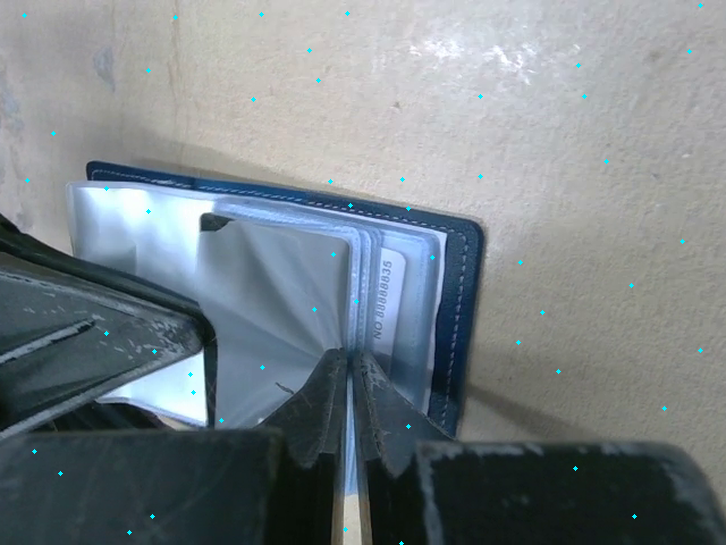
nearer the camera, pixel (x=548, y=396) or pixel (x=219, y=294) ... pixel (x=548, y=396)
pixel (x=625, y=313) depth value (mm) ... 115
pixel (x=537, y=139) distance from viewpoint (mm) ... 116
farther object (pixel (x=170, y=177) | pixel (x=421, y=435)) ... pixel (x=170, y=177)
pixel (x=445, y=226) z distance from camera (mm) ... 135
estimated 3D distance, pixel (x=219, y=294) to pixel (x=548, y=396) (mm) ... 110
